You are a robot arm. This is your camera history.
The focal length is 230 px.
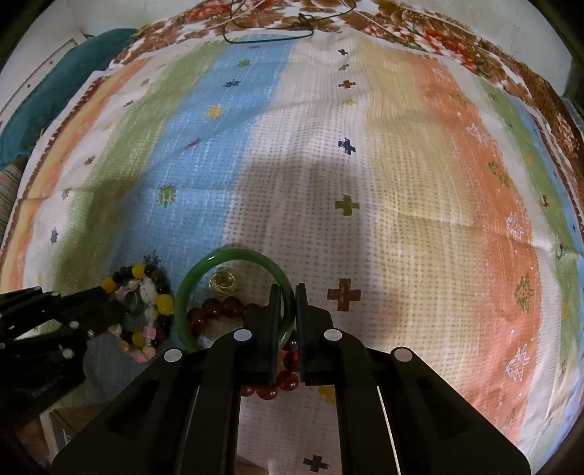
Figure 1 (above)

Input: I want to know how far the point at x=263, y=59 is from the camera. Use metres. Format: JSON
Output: {"result_m": 0.245}
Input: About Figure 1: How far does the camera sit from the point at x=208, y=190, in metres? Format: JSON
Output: {"result_m": 0.161}
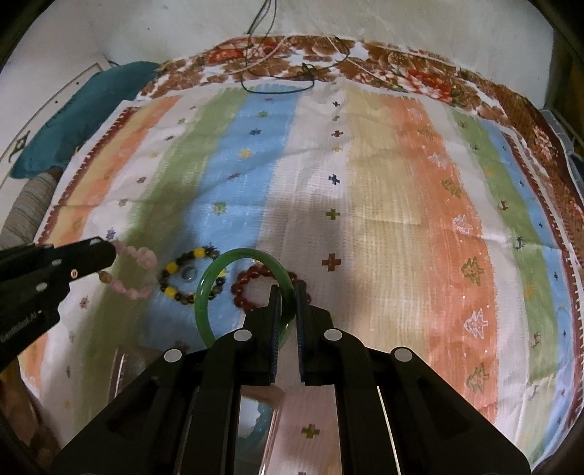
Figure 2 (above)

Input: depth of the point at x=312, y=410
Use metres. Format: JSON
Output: {"result_m": 0.157}
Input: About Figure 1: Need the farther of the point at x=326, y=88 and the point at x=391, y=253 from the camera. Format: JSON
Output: {"result": "point at x=326, y=88"}
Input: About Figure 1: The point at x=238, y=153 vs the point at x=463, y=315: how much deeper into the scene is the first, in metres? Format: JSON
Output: {"result_m": 0.054}
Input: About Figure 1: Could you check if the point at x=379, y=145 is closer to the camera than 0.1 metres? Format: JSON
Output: {"result": false}
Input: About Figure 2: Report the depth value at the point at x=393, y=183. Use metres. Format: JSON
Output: {"result_m": 0.278}
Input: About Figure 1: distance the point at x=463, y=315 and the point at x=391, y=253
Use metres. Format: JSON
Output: {"result_m": 0.075}
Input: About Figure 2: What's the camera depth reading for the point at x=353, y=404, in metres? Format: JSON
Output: {"result_m": 0.047}
